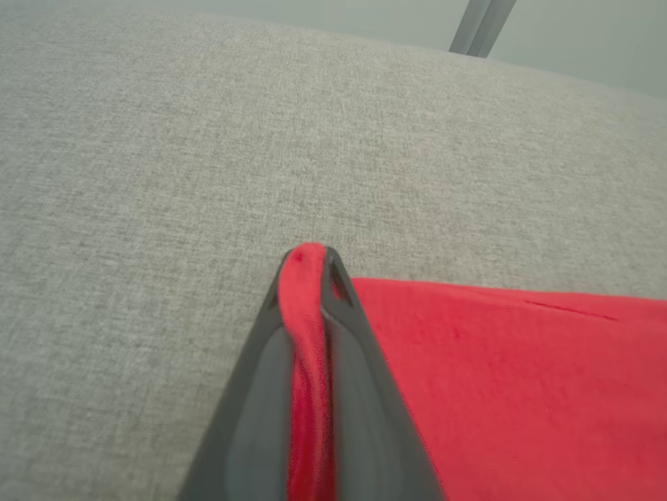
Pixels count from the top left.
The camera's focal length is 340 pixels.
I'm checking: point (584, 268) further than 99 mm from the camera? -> yes
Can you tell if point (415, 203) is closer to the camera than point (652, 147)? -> yes
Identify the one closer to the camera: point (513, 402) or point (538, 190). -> point (513, 402)
